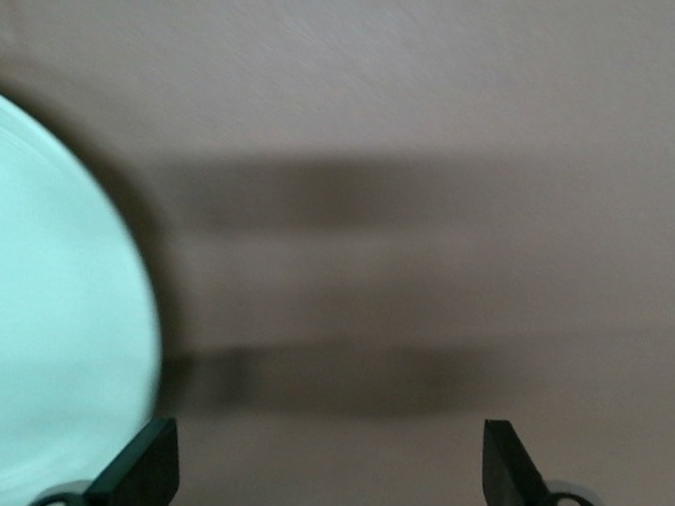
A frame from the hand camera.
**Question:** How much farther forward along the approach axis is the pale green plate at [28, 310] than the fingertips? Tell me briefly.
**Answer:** 1.5 inches or so.

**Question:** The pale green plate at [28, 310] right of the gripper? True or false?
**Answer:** false

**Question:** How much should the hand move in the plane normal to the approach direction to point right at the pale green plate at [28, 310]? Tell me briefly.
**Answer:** You'd move 4.8 inches left and 1.2 inches up.

